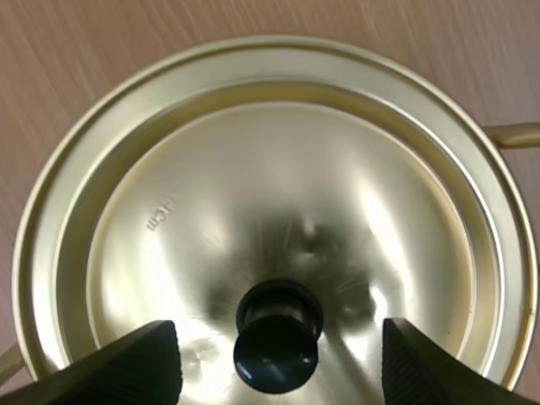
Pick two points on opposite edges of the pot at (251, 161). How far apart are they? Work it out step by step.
Physical size: about 16.8 cm
Edges: (36, 186), (524, 358)
Size in pixels = sqrt((524 - 36)^2 + (358 - 186)^2) = 517 px
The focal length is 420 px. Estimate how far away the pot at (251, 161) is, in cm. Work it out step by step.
Distance = focal length * physical size / size in pixels = 420 * 16.8 / 517 = 13.6 cm
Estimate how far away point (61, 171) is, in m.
0.127
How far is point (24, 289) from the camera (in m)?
0.133
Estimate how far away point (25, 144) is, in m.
0.190
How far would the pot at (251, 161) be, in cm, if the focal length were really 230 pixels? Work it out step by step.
Distance = focal length * physical size / size in pixels = 230 * 16.8 / 517 = 7.5 cm
